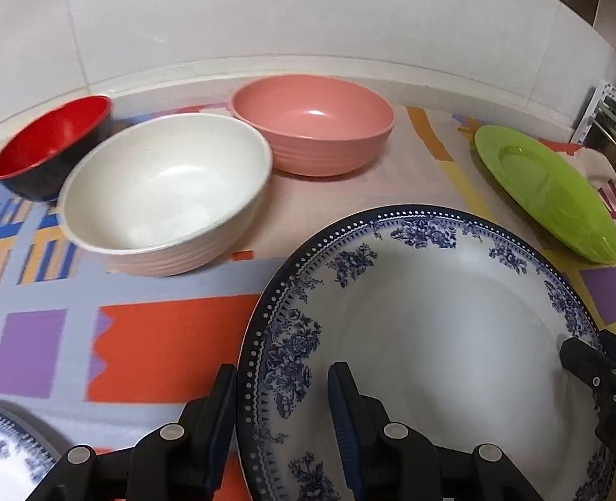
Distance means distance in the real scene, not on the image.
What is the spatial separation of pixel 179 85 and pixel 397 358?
0.308 meters

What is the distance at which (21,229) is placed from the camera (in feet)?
0.630

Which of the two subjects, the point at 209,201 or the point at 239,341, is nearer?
the point at 239,341

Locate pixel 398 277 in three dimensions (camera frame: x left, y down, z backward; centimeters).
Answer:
(-4.8, 1.4, -16.6)

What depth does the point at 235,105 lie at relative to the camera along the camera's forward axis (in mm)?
221

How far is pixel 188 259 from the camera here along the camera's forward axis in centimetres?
14.4

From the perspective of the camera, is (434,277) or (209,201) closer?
(434,277)

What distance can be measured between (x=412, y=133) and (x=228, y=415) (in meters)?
0.309

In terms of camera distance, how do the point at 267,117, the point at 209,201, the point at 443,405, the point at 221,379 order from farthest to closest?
the point at 267,117 > the point at 209,201 > the point at 443,405 > the point at 221,379

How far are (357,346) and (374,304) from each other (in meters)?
0.025

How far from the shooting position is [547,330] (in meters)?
0.149

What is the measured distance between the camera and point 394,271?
166mm

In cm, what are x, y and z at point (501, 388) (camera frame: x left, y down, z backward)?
(-10.5, 6.9, -13.6)

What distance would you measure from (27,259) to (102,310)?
99 mm

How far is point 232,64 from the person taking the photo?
0.283 m

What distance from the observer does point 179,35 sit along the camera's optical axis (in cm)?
24.5

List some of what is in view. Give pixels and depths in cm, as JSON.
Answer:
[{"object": "patterned counter", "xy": [162, 343], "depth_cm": 14.8}, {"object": "blue-and-white floral plate", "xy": [433, 354], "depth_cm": 14.9}]

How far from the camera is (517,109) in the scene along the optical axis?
0.348 m
